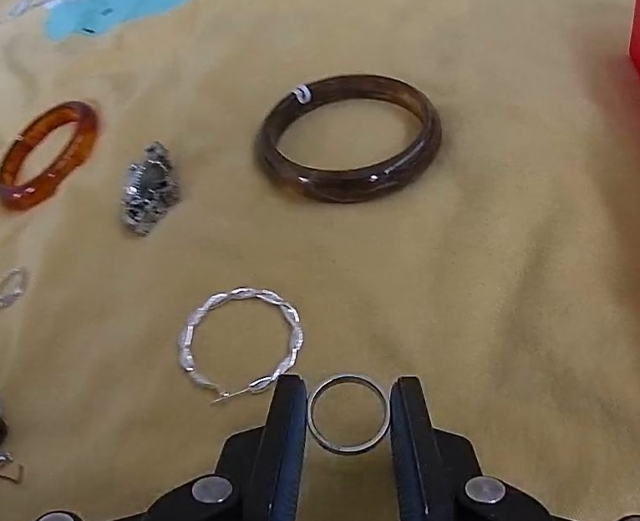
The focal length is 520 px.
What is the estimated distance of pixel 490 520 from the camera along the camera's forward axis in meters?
0.067

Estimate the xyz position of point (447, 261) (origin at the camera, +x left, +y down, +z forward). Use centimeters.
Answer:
(-4.0, 0.0, 15.9)

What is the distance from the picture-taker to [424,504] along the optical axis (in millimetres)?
73

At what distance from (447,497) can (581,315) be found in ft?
0.271

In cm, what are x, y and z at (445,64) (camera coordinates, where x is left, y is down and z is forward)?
(-5.7, -9.0, 22.1)

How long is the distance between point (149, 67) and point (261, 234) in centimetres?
16.6

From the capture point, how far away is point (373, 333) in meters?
0.149

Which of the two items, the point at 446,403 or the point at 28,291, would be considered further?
the point at 28,291

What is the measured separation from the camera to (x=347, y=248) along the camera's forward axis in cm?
17.3

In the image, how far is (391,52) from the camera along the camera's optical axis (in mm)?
237

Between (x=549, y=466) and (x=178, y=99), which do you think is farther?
(x=178, y=99)

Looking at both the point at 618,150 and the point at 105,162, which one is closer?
the point at 618,150

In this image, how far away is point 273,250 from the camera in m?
0.179

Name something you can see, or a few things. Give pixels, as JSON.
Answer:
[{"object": "dark brown bangle", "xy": [349, 150]}, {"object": "plain silver ring", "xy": [349, 413]}]

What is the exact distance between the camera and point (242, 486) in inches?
3.18

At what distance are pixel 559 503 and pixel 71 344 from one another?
0.542 ft

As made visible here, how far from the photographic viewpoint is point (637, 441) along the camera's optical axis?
0.351ft

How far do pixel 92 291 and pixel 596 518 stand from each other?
7.25 inches
